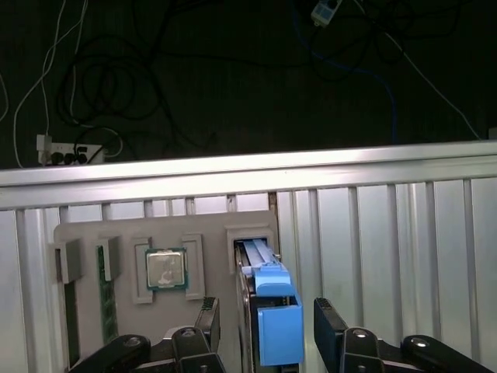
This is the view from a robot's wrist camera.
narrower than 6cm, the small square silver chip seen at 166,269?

yes

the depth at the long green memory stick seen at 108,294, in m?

0.268m

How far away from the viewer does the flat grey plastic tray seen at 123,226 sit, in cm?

28.2cm

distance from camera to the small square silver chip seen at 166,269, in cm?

27.3cm

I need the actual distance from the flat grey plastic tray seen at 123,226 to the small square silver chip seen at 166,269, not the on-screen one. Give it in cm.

5.7cm

